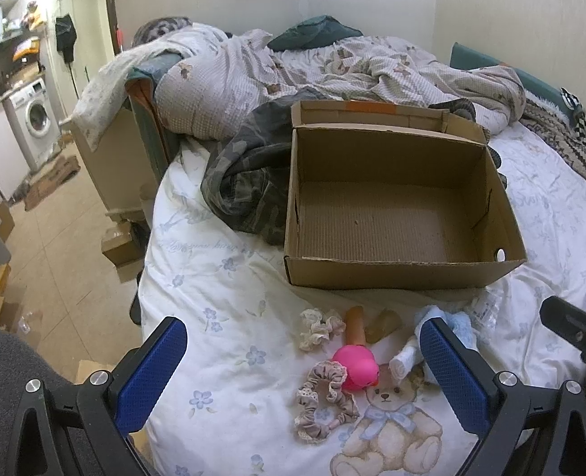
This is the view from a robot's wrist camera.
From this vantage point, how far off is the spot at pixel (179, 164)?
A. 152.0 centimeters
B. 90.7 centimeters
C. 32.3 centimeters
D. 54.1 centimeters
D
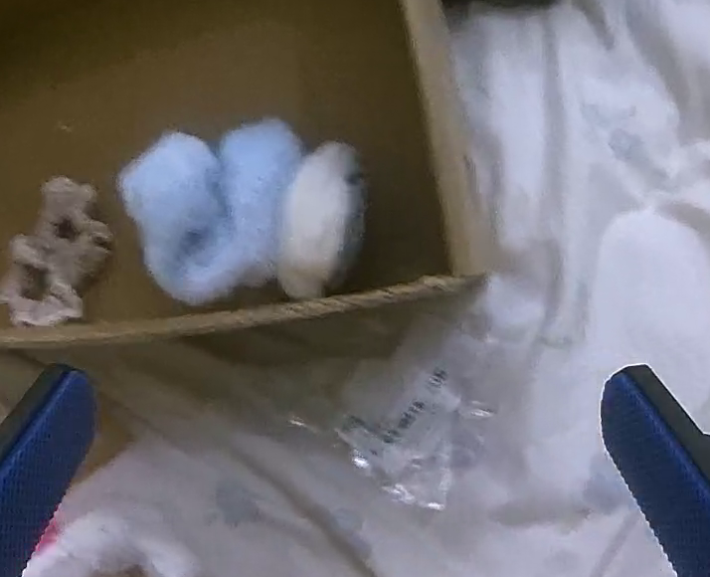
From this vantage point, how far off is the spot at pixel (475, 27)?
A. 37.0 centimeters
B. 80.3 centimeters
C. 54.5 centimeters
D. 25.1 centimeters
D
